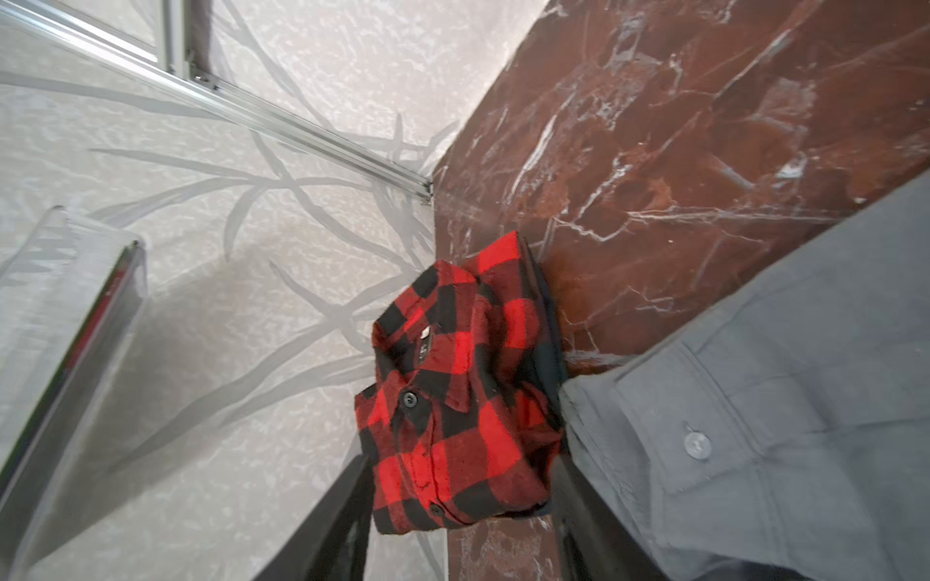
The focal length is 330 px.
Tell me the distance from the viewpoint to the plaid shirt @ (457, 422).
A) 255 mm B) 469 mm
A
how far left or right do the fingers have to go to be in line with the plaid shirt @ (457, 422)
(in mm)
left by 3 mm
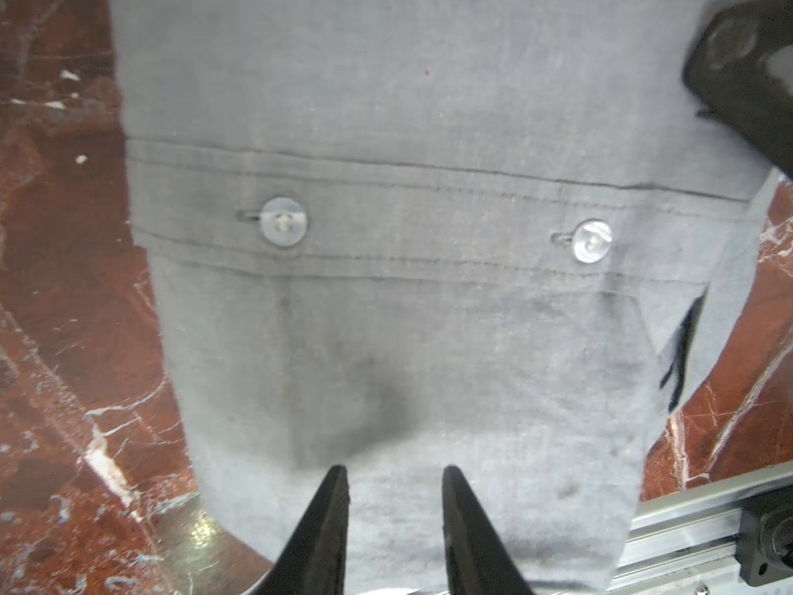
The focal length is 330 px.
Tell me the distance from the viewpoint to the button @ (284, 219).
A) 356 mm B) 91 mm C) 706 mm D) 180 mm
B
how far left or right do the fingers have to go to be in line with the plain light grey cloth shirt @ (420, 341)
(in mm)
right by 8 mm
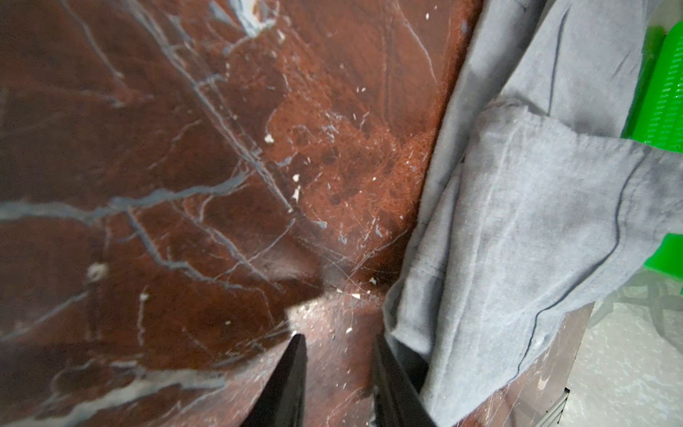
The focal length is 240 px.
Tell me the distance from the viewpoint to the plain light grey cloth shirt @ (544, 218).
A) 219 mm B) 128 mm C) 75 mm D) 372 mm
B
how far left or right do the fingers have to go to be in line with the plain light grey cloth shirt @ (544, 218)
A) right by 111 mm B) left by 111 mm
A
